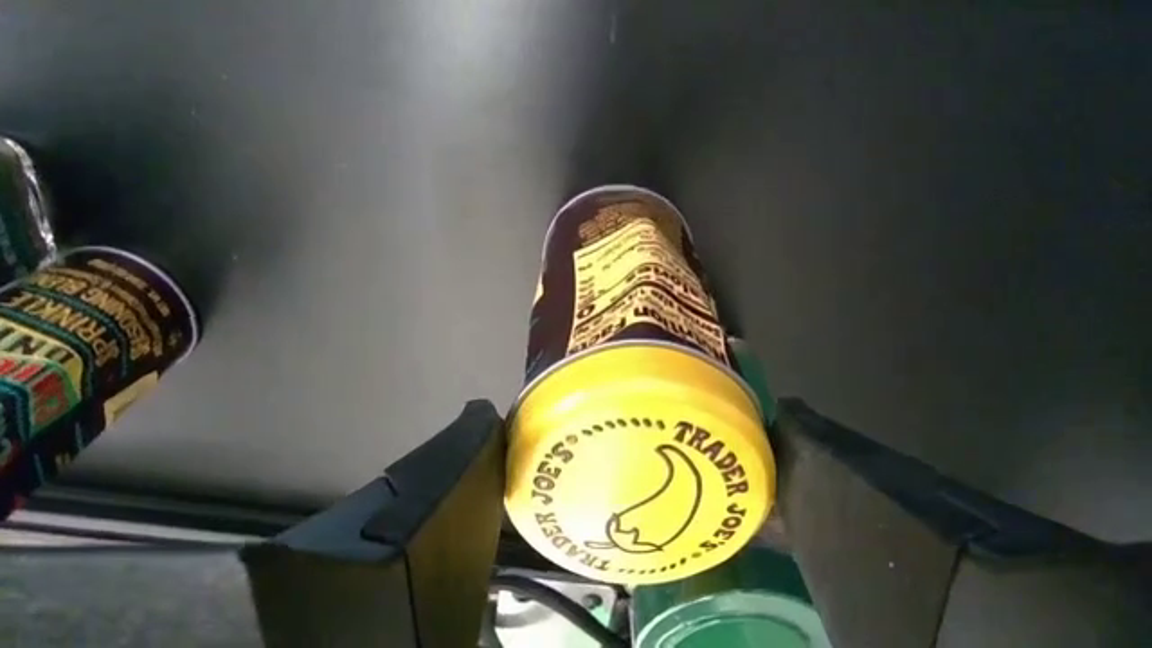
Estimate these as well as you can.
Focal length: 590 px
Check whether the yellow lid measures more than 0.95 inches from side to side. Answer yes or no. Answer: Yes.
